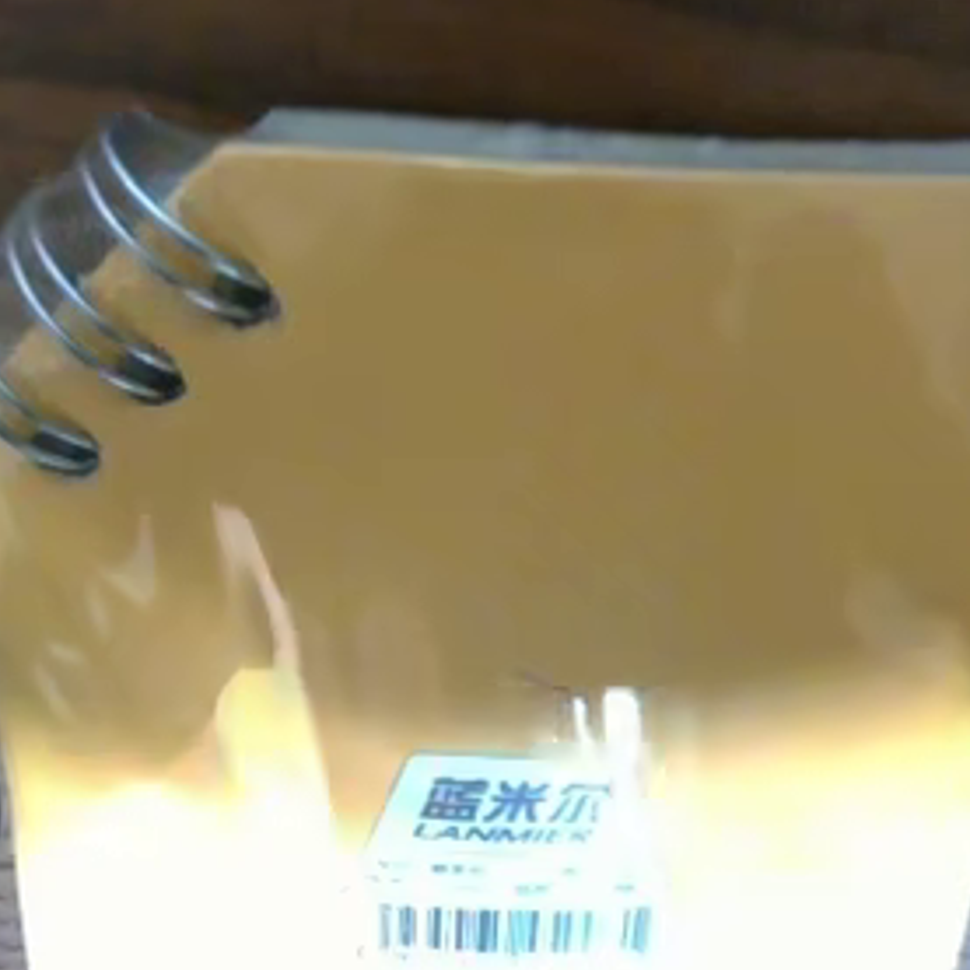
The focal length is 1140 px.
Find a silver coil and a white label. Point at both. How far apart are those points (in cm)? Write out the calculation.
Silver coil: at (96, 211), depth: about 7.5 cm
White label: at (509, 856), depth: about 8.7 cm
Difference across the image: about 5.5 cm
Depth difference = 8.7 - 7.5 = 1.2 cm
Straight-line distance = sqrt(difference across the image^2 + depth difference^2) = sqrt(5.5^2 + 1.2^2) = 5.6 cm
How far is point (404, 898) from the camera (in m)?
0.09
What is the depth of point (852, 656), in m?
0.08
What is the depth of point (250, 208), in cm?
7.1
